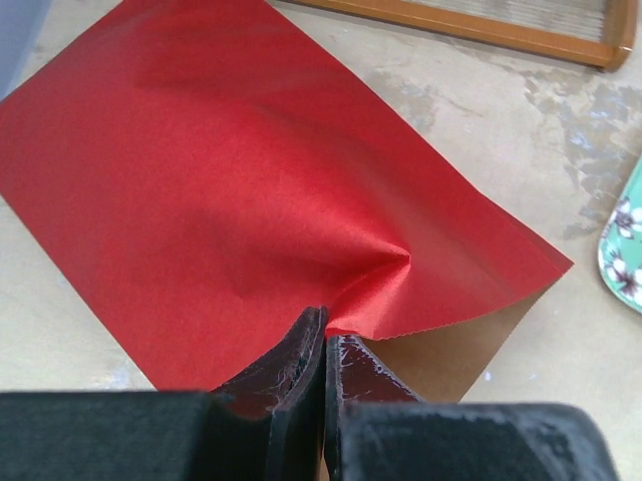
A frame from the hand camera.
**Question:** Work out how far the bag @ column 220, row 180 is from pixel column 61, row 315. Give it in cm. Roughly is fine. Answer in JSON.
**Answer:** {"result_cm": 24}

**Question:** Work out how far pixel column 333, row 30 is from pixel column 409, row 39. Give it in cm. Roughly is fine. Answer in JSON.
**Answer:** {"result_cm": 8}

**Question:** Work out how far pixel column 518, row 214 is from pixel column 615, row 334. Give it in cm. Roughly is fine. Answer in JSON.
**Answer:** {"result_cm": 13}

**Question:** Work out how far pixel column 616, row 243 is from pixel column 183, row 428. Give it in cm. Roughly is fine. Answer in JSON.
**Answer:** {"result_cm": 43}

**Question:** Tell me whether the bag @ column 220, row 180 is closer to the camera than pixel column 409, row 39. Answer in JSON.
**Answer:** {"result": true}

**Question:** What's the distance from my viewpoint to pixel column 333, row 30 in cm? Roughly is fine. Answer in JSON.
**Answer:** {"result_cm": 43}

